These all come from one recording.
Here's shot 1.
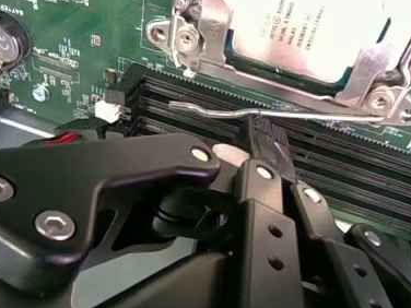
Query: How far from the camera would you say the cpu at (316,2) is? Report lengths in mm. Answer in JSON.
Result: {"answer_mm": 128}
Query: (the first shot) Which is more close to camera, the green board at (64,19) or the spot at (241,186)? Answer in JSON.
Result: {"answer": "spot at (241,186)"}
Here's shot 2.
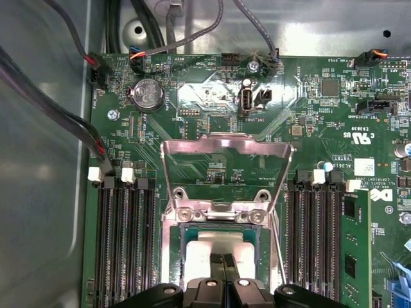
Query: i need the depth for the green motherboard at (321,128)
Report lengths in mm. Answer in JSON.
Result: {"answer_mm": 169}
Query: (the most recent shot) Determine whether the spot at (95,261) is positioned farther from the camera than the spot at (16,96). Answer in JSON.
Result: {"answer": true}
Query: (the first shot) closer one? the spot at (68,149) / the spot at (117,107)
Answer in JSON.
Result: {"answer": "spot at (68,149)"}
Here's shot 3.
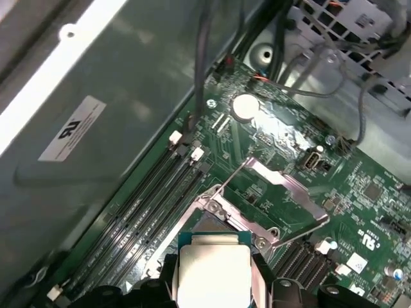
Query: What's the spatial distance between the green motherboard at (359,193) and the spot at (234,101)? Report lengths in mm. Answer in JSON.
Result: {"answer_mm": 125}
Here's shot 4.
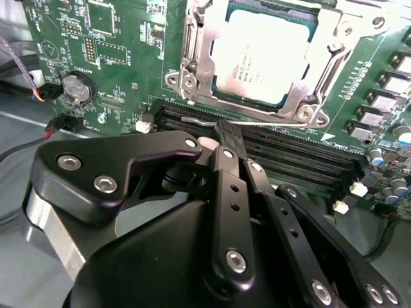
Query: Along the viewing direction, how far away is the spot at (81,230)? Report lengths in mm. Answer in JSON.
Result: {"answer_mm": 68}
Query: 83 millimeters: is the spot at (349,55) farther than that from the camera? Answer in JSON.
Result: {"answer": true}
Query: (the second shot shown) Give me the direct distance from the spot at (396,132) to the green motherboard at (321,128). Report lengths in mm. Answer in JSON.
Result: {"answer_mm": 50}
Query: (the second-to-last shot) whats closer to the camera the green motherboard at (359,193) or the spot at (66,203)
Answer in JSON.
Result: {"answer": "spot at (66,203)"}
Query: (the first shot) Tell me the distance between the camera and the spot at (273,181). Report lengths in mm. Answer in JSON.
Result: {"answer_mm": 117}
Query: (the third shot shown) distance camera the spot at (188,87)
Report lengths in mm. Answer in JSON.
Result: {"answer_mm": 192}
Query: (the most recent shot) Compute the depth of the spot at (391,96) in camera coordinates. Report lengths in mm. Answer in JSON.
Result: {"answer_mm": 129}
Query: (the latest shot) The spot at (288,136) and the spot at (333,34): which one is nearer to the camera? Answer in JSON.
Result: {"answer": "spot at (333,34)"}
